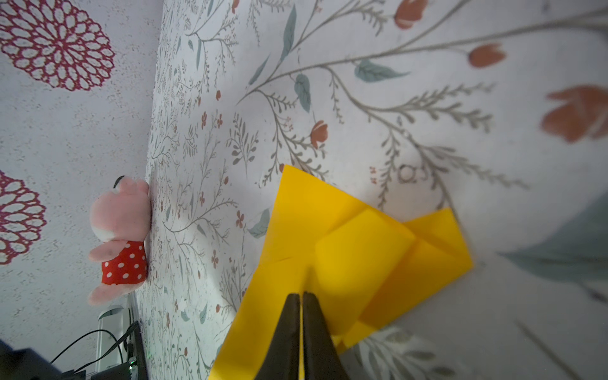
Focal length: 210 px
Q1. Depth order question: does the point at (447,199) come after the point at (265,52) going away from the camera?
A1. No.

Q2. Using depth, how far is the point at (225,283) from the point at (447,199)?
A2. 0.160 m.

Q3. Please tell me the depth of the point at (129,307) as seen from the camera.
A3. 0.539 m.

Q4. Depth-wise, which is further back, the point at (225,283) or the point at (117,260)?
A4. The point at (117,260).

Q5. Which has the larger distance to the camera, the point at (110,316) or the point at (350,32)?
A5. The point at (110,316).

